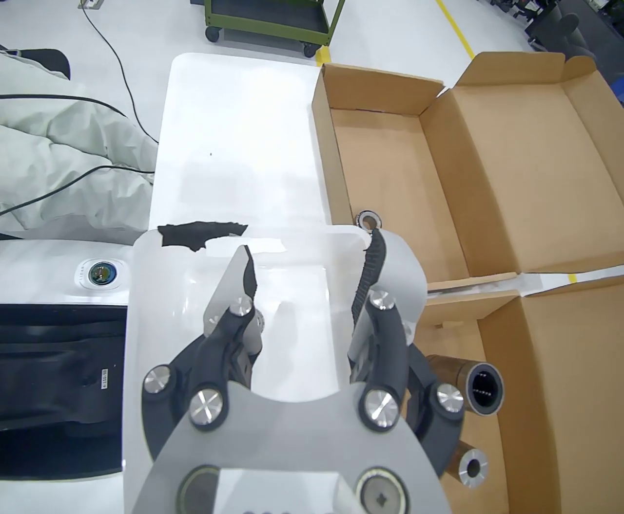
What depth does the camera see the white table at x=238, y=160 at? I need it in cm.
The camera is 31.8 cm from the white table at x=238, y=160.
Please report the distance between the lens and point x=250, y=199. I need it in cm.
30.5 cm.
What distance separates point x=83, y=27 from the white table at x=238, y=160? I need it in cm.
Just about 158.5 cm.
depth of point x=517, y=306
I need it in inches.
The depth is 10.4 in.
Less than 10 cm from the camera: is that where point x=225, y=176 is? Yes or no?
no
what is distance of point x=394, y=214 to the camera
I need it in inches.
13.3 in from the camera.
